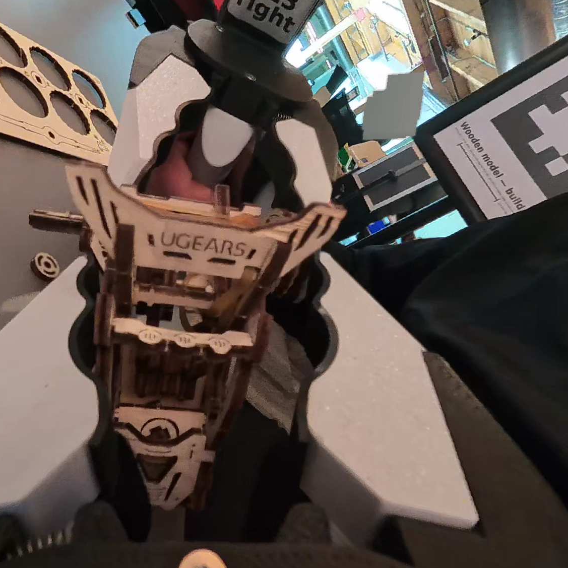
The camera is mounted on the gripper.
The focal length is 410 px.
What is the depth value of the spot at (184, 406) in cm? 11.9
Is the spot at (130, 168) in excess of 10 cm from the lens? Yes.
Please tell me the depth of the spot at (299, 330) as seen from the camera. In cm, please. 39.3
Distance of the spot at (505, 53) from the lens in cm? 447.5
